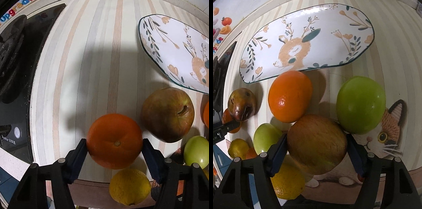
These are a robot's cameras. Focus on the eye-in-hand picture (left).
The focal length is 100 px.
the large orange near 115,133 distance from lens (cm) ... 9
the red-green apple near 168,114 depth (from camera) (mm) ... 88
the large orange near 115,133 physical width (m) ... 0.06
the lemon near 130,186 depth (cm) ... 10
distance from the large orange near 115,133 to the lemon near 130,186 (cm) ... 7
